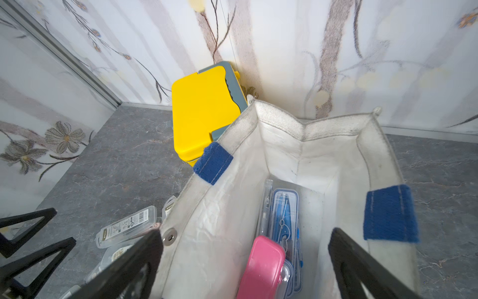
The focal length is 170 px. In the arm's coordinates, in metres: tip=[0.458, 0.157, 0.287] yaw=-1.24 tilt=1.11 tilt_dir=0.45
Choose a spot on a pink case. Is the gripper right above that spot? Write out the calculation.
Pink case: at (264, 266)
Going straight down, the gripper lands at: (273, 263)
Error right in the image ≈ -0.014 m
Error up in the image ≈ -0.004 m
Image right, in the arm's axes = (cos(yaw), sin(yaw)) = (cos(-1.24), sin(-1.24)) = (0.325, -0.946)
Image up, in the arm's axes = (-sin(yaw), cos(yaw)) = (0.946, 0.325)
Move = error right × image right + error up × image up = -0.014 × (0.325, -0.946) + (-0.004) × (0.946, 0.325) = (-0.008, 0.012) m
Goal = tip + move = (0.458, 0.157) + (-0.008, 0.012) = (0.450, 0.169) m
Distance to move = √((-0.008)² + 0.012²) = 0.014 m
Lined up (within 0.02 m)? 0.014 < 0.02, so yes
